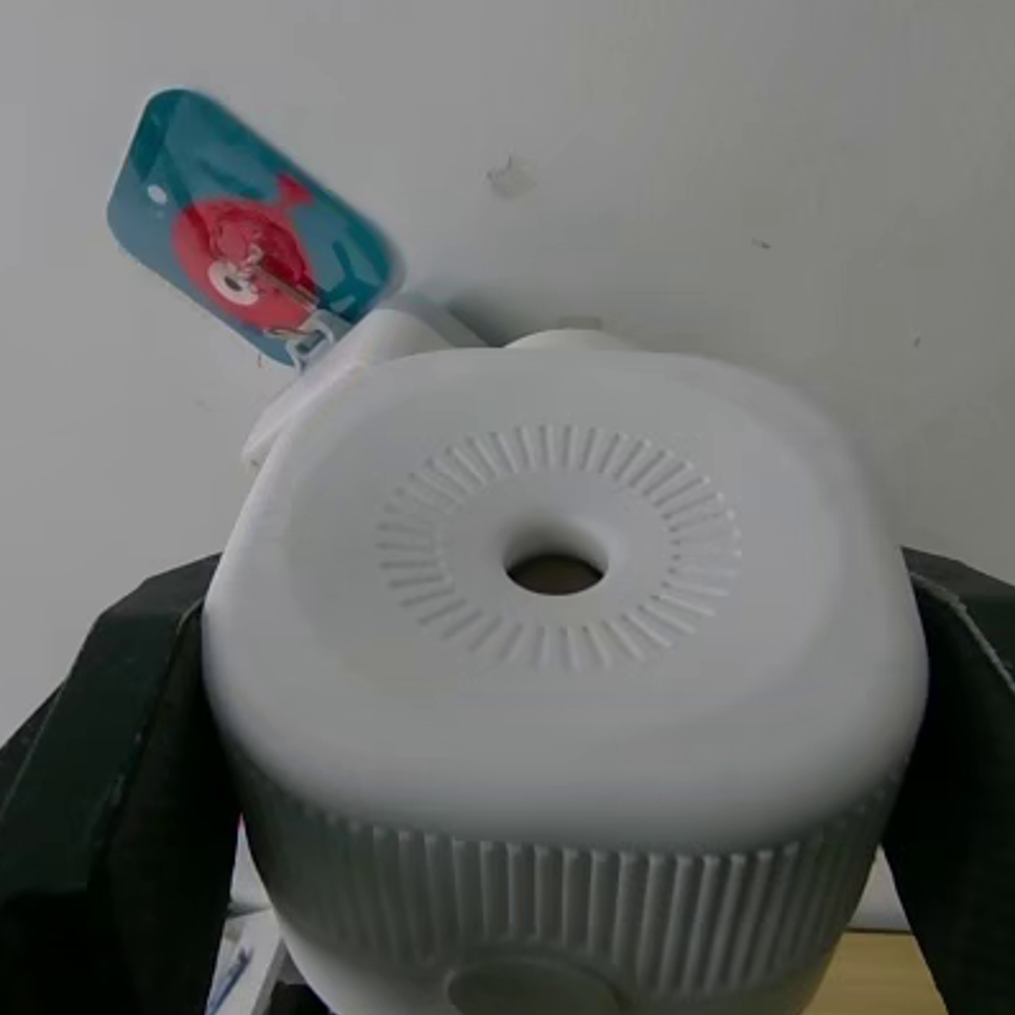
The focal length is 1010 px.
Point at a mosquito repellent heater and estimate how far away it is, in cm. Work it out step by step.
Position in the image: (566, 666)
Edge pixels: (209, 671), (908, 744)
Apparent size = sqrt((908 - 209)^2 + (744 - 671)^2) = 703 px
Real size: about 4.9 cm
Distance = focal length * real size / apparent size = 1010 * 4.9 / 703 = 7.0 cm
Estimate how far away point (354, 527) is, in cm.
8.1
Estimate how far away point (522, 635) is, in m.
0.074
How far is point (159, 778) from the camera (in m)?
0.066
